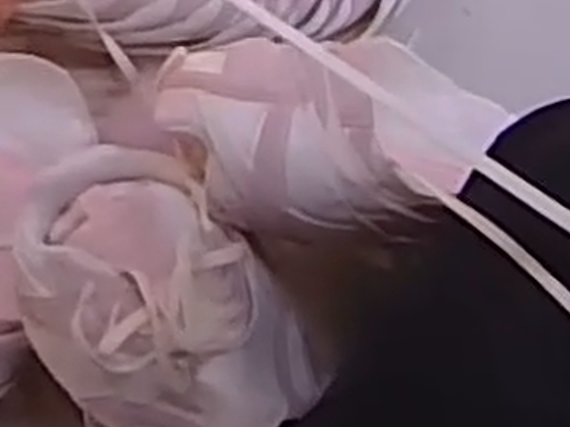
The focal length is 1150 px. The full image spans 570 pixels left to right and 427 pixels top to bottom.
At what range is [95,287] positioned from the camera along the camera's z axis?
26.27 inches

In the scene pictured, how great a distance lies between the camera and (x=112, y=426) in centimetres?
69.3

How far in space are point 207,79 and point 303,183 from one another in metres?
0.08

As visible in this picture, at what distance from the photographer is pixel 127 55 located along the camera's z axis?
80.6cm

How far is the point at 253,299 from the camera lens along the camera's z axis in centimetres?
69.9

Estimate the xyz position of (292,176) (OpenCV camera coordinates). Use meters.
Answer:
(0.005, -0.021, 0.648)

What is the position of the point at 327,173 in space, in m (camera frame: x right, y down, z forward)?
(0.025, -0.023, 0.648)

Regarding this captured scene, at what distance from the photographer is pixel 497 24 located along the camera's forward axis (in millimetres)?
1002

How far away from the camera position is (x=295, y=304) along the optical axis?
0.75m

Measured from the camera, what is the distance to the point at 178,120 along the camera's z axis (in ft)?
2.17

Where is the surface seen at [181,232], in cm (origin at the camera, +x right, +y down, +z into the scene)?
(-5.7, 1.1, 67.2)

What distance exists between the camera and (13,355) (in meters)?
0.76

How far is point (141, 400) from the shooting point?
0.68 m
